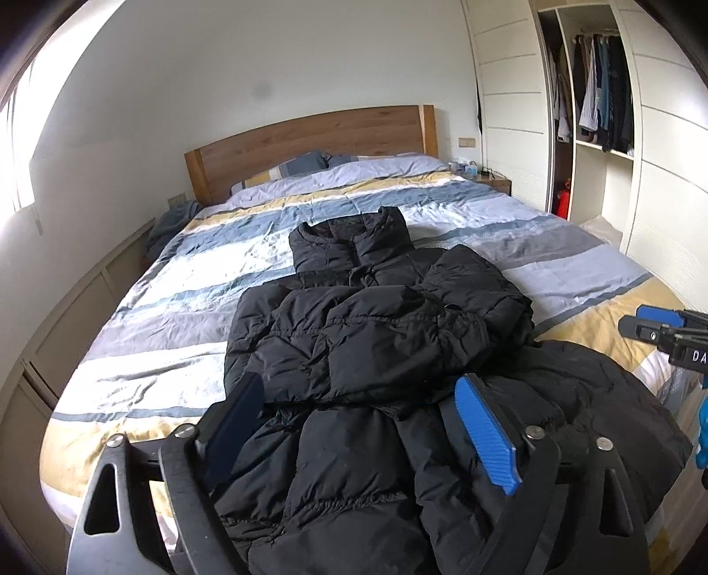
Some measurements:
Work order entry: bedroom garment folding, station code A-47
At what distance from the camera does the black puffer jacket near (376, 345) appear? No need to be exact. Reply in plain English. In this image, the depth of the black puffer jacket near (376, 345) is roughly 299 mm.
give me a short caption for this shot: A dark padded coat laid out on a striped bed in front of a gripper.
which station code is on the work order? The station code is A-47.
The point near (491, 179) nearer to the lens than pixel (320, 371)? no
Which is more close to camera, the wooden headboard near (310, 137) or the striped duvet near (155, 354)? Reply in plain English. Comparing the wooden headboard near (310, 137) and the striped duvet near (155, 354), the smaller distance from the camera belongs to the striped duvet.
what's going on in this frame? A black puffer coat is lying on a bed with striped bedding in a bedroom, with gripper jaws in the foreground and an open wardrobe on the right.
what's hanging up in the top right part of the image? clothes in a wardrobe
